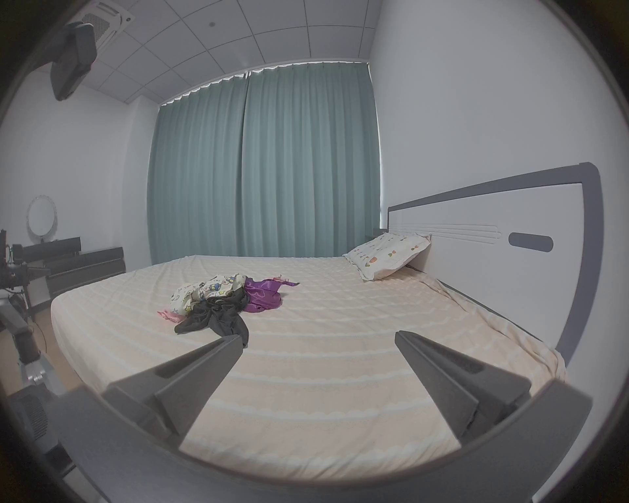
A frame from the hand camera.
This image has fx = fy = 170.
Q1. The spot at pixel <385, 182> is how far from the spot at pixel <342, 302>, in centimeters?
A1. 142.6 centimeters.

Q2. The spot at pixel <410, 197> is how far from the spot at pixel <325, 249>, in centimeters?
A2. 104.5 centimeters.

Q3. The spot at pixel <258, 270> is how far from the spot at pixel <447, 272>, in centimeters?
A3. 105.6 centimeters.

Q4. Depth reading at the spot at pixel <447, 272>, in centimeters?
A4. 65.1 centimeters.

